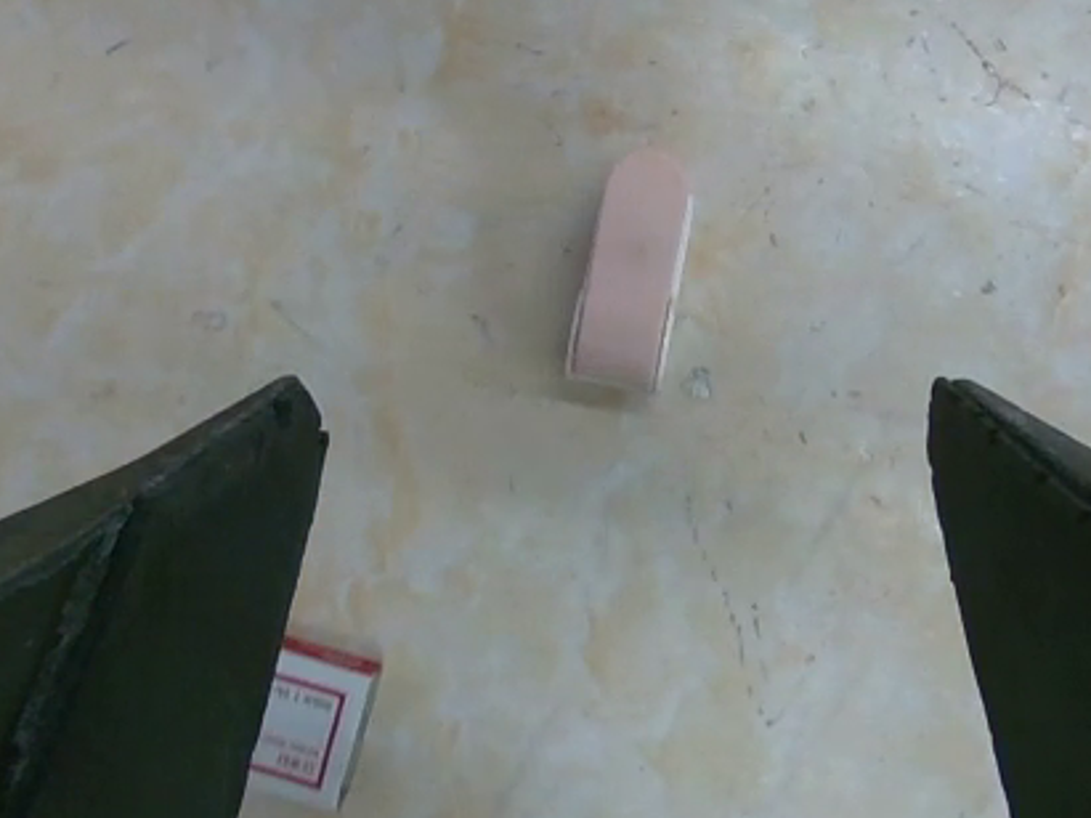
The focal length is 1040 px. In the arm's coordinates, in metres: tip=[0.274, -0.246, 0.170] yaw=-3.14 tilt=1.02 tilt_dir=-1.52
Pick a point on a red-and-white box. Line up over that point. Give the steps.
Red-and-white box: pixel (325, 686)
Where the gripper would land: (678, 418)
Offset right in the picture ≈ -0.096 m
Offset up in the picture ≈ -0.073 m
Picture right, in the arm's axes = (cos(yaw), sin(yaw)) = (cos(-3.14), sin(-3.14)) = (-1.000, -0.002)
Picture up, in the arm's axes = (-sin(yaw), cos(yaw)) = (0.002, -1.000)
Move = offset right · picture right + offset up · picture up = -0.096 · (-1.000, -0.002) + (-0.073) · (0.002, -1.000) = (0.096, 0.073) m
New position = tip + move = (0.274, -0.246) + (0.096, 0.073) = (0.370, -0.173) m
Length of the move = √(0.096² + 0.073²) = 0.121 m
Lined up to begin with (within 0.02 m)? 0.121 ≥ 0.02, so no
